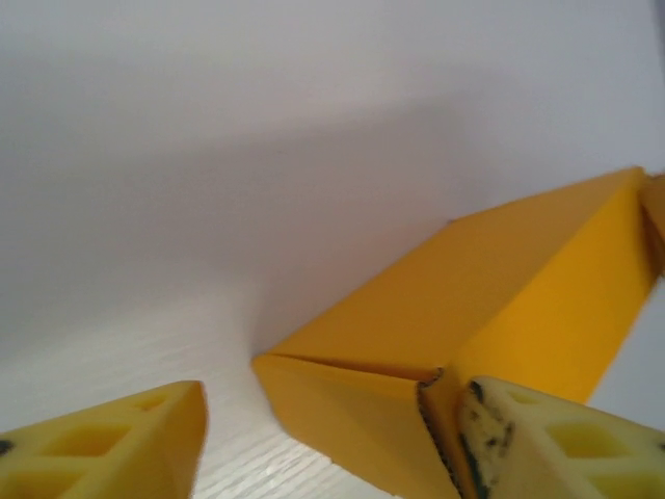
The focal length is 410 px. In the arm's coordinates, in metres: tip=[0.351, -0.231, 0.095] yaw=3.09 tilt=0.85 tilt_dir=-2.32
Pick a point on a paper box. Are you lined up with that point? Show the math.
Paper box: at (527, 291)
Where the gripper would land if lowered straight down: (211, 363)
Offset right in the image ≈ 0.057 m
Offset up in the image ≈ 0.026 m
Image right, in the arm's axes = (cos(yaw), sin(yaw)) = (cos(3.09), sin(3.09)) = (-0.999, 0.052)
Image up, in the arm's axes = (-sin(yaw), cos(yaw)) = (-0.052, -0.999)
Move = offset right × image right + offset up × image up = 0.057 × (-0.999, 0.052) + 0.026 × (-0.052, -0.999) = (-0.058, -0.023) m
Goal = tip + move = (0.351, -0.231) + (-0.058, -0.023) = (0.293, -0.254) m
Distance to move = √((-0.058)² + (-0.023)²) = 0.062 m
Lined up (within 0.02 m)? 0.062 ≥ 0.02, so no
